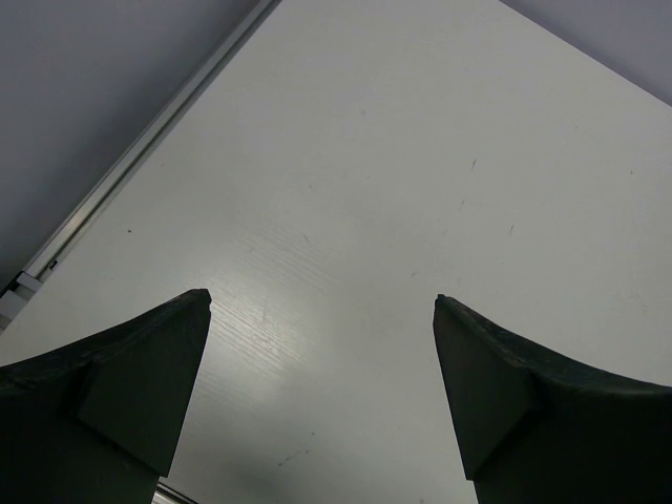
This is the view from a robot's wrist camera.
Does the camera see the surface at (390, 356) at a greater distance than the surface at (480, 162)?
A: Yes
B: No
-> B: No
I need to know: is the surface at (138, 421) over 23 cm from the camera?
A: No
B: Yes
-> A: No
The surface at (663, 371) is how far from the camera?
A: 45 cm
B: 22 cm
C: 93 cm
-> A: 45 cm
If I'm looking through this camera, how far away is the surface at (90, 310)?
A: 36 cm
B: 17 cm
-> A: 36 cm
